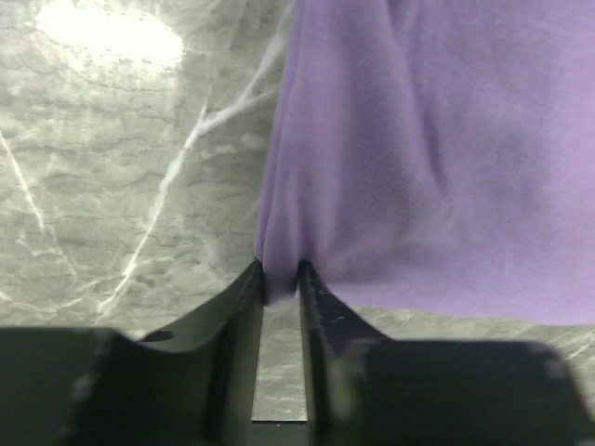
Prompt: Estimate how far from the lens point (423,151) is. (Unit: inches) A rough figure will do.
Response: 4 in

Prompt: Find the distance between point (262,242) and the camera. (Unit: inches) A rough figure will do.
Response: 5 in

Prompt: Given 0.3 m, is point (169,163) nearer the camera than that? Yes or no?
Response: yes

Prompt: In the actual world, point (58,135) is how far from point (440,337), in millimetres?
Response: 198 mm

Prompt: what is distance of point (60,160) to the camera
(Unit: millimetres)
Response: 111 mm

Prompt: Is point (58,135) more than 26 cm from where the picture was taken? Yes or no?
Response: no

